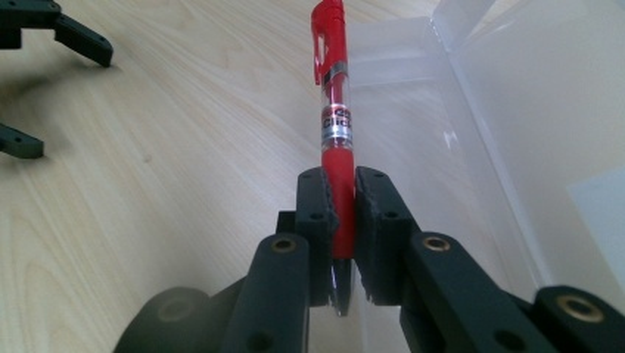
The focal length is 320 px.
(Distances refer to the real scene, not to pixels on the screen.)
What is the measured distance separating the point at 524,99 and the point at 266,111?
0.545 feet

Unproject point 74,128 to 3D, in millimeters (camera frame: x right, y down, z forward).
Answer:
(-170, -35, 228)

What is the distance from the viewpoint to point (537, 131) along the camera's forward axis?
0.19m

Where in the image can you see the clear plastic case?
(516, 147)

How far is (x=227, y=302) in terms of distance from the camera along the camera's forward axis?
2.50 inches

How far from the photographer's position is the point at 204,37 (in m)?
0.28

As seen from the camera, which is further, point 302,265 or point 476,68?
point 476,68

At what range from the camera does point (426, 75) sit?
0.722 ft

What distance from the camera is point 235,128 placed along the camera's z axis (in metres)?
0.21

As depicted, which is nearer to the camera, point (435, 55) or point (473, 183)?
point (473, 183)

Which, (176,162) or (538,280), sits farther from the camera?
(176,162)

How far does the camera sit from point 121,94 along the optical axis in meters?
0.24

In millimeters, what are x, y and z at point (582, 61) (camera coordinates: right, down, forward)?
(175, -75, 204)

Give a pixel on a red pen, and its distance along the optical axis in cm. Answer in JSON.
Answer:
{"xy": [335, 111], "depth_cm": 11.2}

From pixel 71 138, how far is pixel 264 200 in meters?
0.15

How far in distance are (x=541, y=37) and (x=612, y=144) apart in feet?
0.31

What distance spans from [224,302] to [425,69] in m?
0.21

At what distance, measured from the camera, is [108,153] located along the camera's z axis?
21.1 cm

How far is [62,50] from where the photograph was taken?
0.29m
